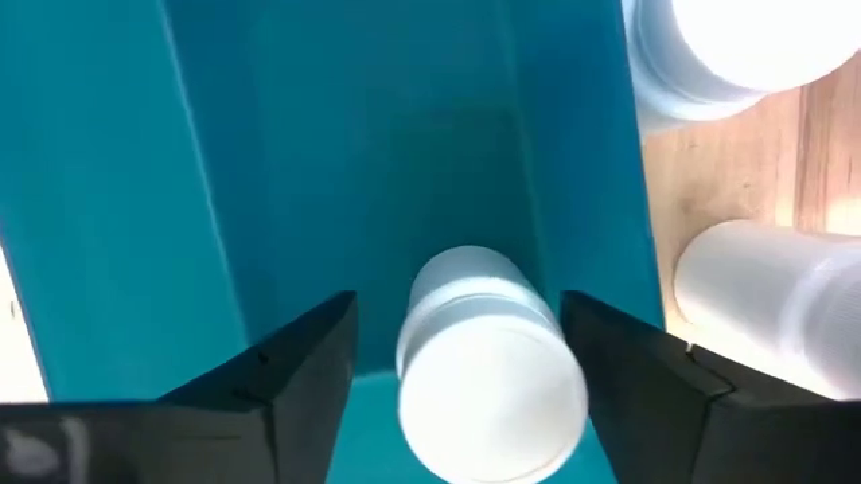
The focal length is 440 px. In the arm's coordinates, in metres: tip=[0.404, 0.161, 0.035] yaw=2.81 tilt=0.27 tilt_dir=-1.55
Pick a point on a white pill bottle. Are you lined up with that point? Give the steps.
White pill bottle: pixel (486, 363)
Where the gripper would land: (470, 316)
Error right in the image ~ 0.003 m
Error up in the image ~ -0.001 m
Image right, in the arm's axes = (cos(yaw), sin(yaw)) = (cos(2.81), sin(2.81)) = (-0.946, 0.326)
Image up, in the arm's axes = (-sin(yaw), cos(yaw)) = (-0.326, -0.946)
Move = error right * image right + error up * image up = 0.003 * (-0.946, 0.326) + (-0.001) * (-0.326, -0.946) = (-0.003, 0.002) m
Target = tip + move = (0.404, 0.161) + (-0.003, 0.002) = (0.401, 0.163) m
Length of the move = sqrt((-0.003)**2 + 0.002**2) = 0.004 m
Lined up (within 0.02 m)? 0.004 < 0.02, so yes
